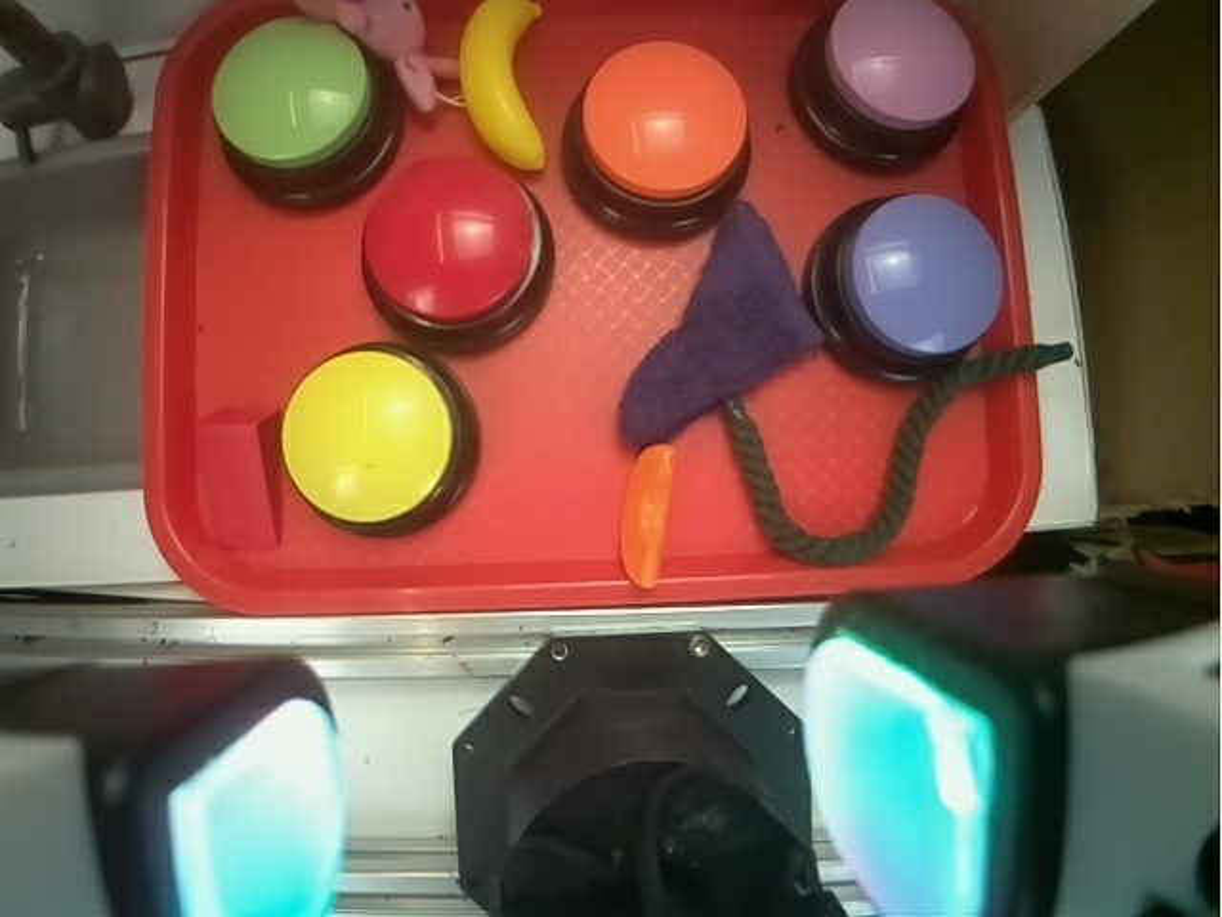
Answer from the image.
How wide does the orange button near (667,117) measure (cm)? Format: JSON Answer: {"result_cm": 7.0}
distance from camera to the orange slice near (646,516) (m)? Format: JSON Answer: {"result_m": 0.270}
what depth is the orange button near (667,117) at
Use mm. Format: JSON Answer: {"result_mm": 258}
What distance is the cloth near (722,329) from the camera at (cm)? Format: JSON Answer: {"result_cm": 27.4}
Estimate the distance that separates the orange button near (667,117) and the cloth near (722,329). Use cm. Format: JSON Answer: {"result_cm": 9.1}
